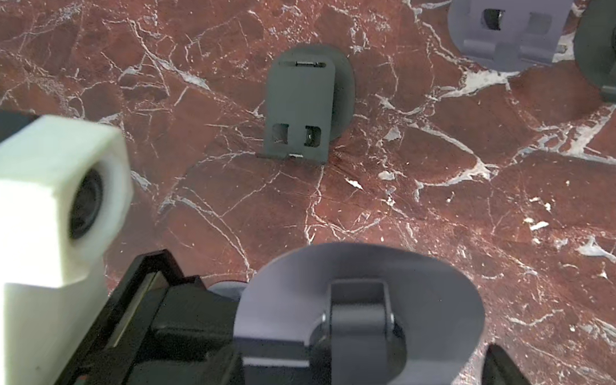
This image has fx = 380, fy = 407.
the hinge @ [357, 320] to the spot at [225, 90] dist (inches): 11.4
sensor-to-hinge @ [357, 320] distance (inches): 4.5
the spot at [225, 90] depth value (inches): 14.2
